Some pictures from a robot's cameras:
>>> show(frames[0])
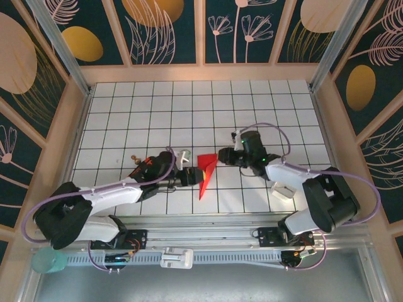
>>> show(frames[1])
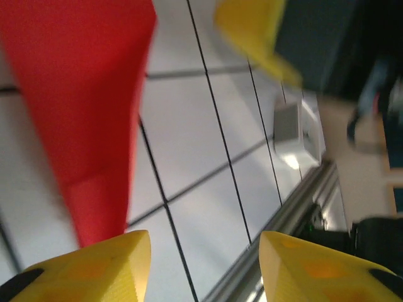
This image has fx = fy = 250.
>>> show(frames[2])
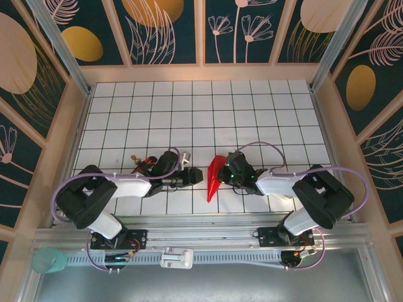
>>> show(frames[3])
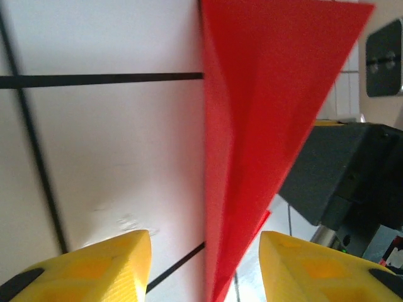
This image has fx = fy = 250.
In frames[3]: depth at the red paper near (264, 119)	12.3 cm
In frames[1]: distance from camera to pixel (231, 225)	26.6 cm
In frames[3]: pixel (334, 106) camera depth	37.5 cm
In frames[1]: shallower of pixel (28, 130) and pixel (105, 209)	Pixel (28, 130)
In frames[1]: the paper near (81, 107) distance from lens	15.6 cm
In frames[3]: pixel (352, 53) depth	46.4 cm
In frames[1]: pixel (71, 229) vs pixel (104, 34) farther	Pixel (104, 34)
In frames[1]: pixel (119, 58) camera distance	17.8 cm
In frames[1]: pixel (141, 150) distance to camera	18.8 cm
